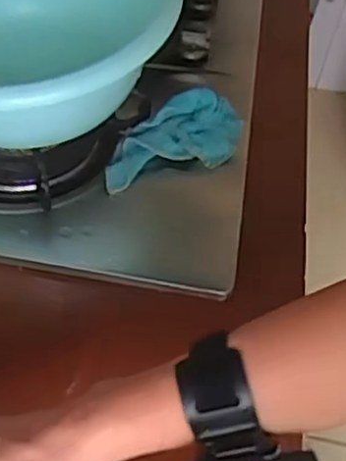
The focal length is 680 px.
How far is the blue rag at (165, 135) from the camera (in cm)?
63.5
